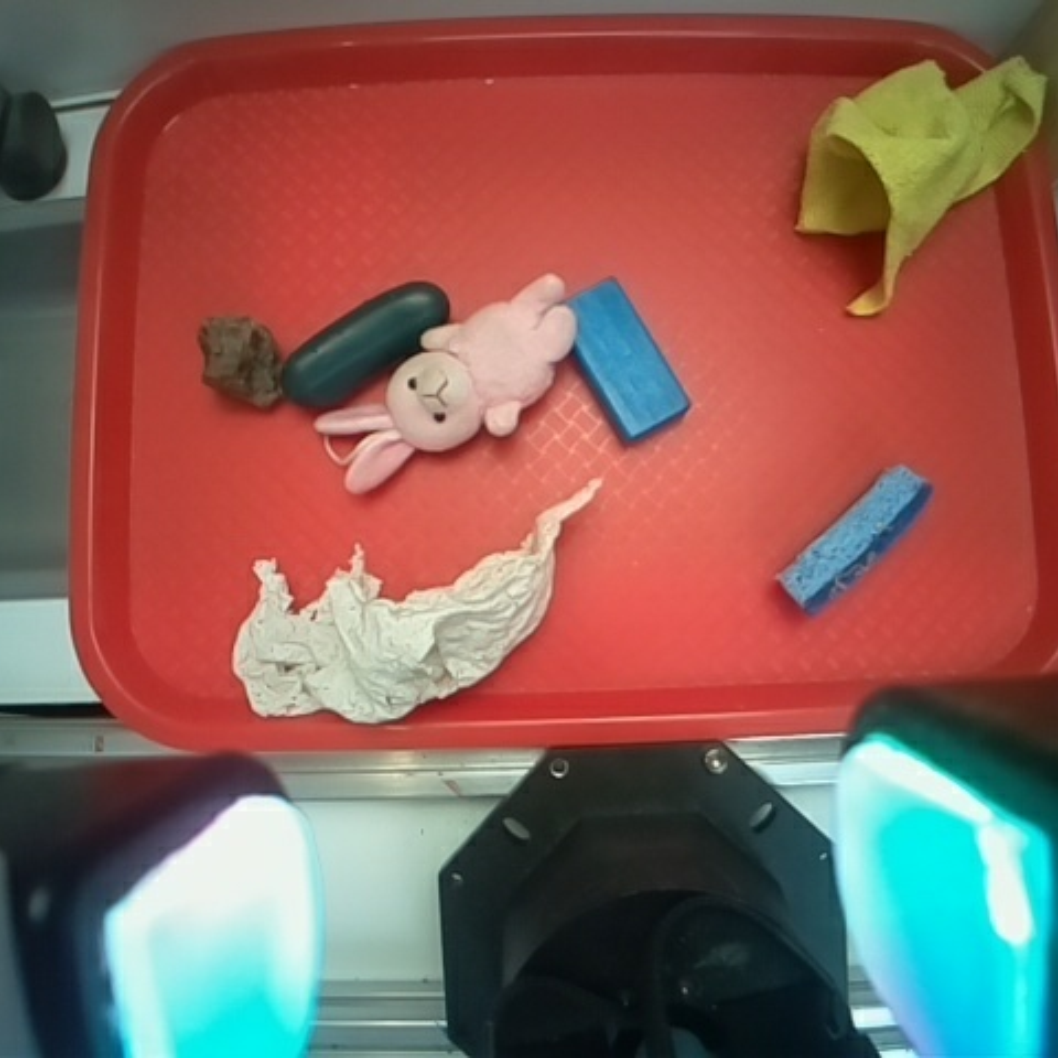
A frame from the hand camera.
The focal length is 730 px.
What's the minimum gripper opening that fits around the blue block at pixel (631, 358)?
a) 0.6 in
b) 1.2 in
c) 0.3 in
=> b
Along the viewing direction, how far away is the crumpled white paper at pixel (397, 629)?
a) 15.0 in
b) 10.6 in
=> b
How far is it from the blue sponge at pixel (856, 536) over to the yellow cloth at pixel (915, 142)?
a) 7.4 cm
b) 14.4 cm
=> b
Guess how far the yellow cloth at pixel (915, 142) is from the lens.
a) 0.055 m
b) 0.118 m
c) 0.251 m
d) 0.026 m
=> c
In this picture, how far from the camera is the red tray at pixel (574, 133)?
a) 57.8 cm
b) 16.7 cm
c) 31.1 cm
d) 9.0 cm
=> c
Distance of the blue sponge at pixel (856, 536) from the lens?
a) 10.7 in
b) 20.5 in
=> a
